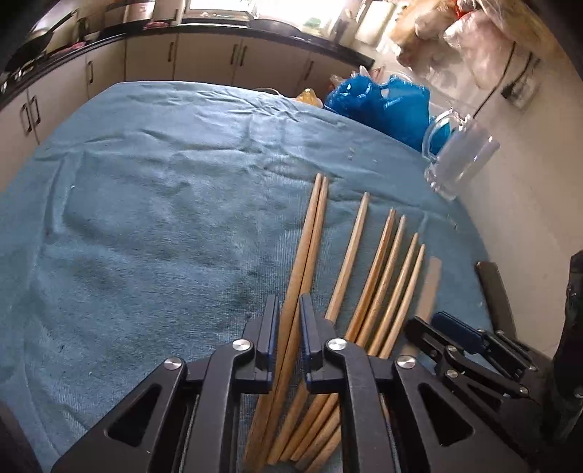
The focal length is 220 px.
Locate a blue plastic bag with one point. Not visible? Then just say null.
[383, 102]

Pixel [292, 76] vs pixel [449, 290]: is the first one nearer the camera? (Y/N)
N

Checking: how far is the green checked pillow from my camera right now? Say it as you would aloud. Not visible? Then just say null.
null

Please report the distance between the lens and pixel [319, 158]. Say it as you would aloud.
Twenty-four centimetres

